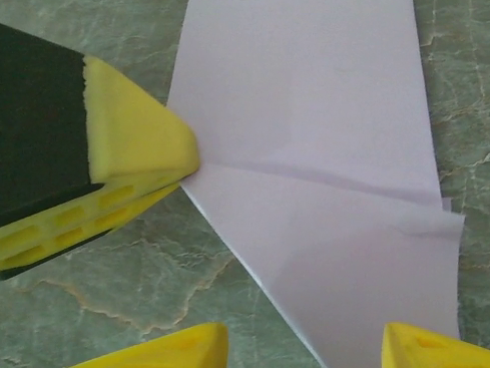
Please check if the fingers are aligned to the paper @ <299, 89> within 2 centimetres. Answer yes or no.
no
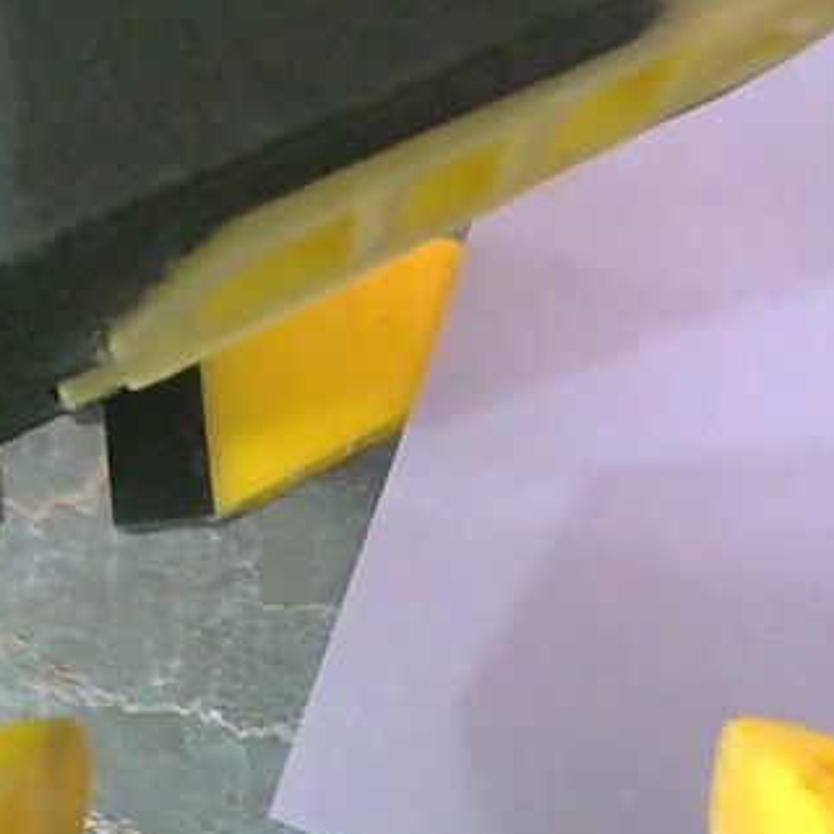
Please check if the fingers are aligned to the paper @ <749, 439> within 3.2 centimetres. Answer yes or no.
no
